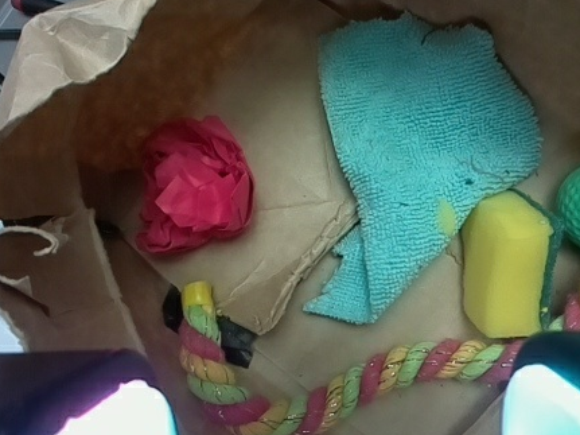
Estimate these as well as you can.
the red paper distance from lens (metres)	0.171
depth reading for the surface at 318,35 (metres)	0.211
